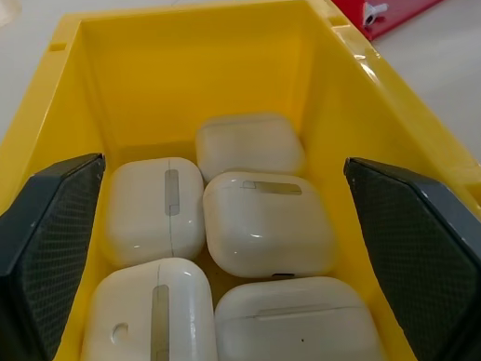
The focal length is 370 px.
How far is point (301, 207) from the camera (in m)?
0.15
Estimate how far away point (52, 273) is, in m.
0.07
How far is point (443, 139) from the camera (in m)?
0.10
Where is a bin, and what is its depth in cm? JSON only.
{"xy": [113, 93], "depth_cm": 19.5}
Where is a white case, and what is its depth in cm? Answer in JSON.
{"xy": [311, 321], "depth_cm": 12.4}
